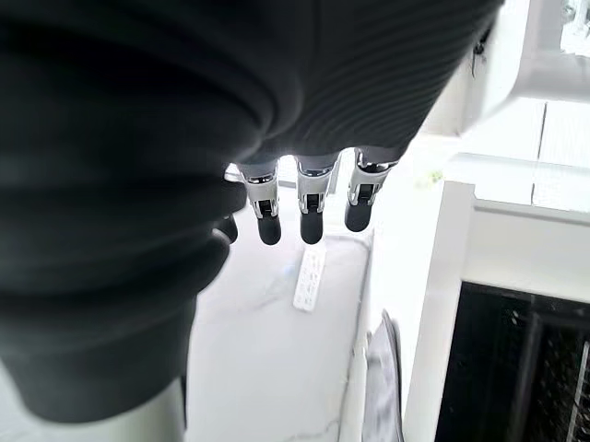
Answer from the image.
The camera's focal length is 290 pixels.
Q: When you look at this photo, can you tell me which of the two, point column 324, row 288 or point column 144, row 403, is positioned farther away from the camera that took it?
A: Farther: point column 324, row 288
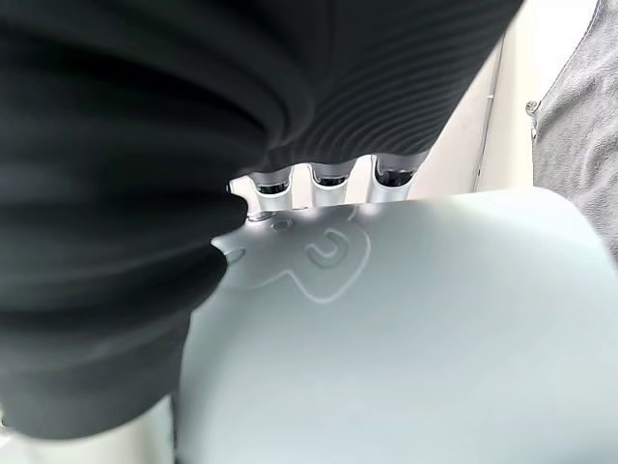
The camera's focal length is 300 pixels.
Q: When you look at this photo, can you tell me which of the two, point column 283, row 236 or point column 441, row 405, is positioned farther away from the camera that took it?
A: Farther: point column 283, row 236
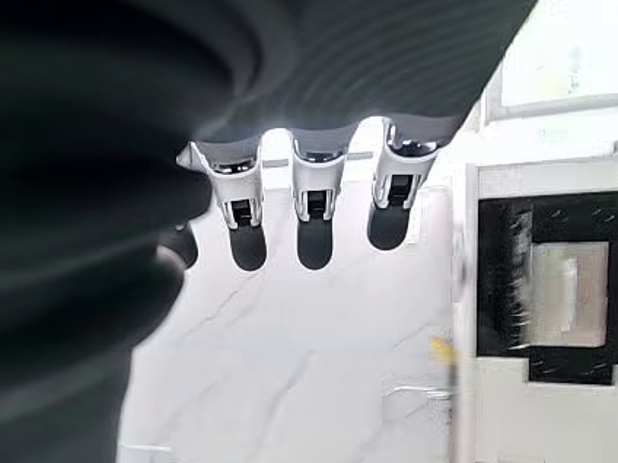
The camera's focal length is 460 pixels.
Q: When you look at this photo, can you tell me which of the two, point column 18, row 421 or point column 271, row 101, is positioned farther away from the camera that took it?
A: Farther: point column 271, row 101
